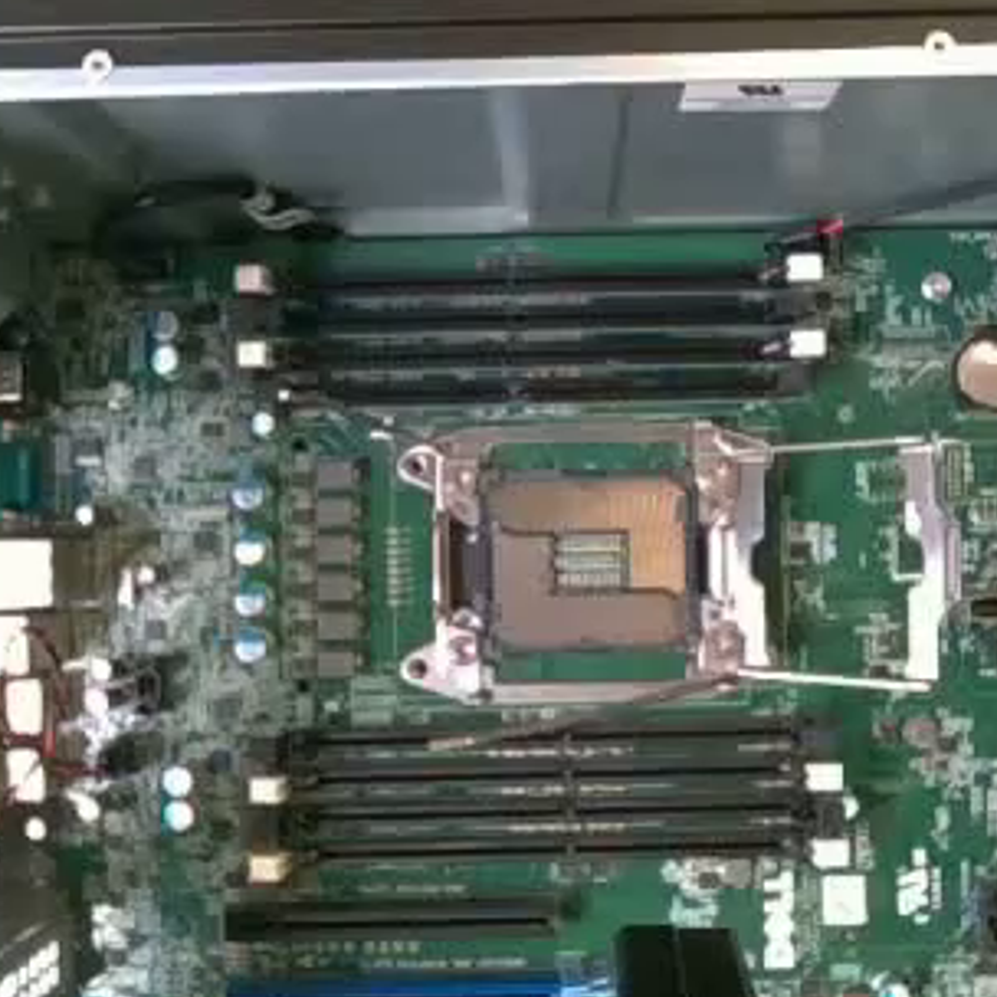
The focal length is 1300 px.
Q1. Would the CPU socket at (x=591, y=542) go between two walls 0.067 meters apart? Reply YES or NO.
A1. NO.

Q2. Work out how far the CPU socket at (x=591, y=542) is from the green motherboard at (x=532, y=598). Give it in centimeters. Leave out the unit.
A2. 2.2

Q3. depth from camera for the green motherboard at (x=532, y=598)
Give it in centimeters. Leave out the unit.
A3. 35.8

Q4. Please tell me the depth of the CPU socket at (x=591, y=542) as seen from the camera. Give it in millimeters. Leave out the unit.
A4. 358

